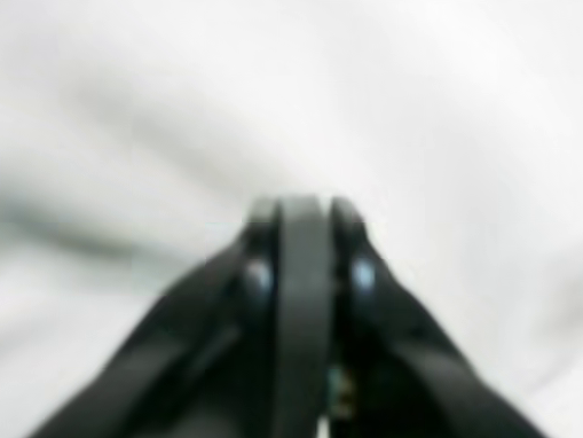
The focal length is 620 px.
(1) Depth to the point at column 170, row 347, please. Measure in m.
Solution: About 0.080 m.
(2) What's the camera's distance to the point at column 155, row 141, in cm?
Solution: About 16.1 cm.
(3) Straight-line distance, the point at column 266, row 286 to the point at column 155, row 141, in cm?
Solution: About 7.8 cm.
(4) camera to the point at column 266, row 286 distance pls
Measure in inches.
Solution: About 3.8 in.
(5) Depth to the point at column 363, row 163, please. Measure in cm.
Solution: About 18.4 cm.
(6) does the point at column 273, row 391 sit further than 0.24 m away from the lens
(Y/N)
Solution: N.
